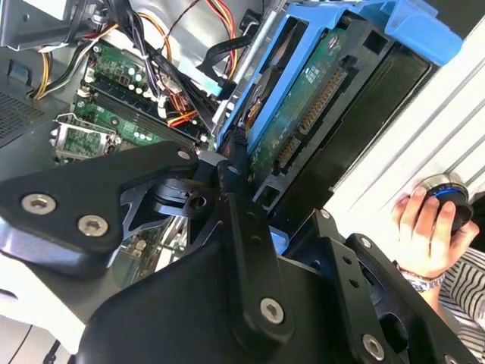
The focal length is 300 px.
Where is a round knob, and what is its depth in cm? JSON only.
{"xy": [445, 187], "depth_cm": 40.5}
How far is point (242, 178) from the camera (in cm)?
12.2
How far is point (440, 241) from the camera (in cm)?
39.0
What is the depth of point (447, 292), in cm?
66.4
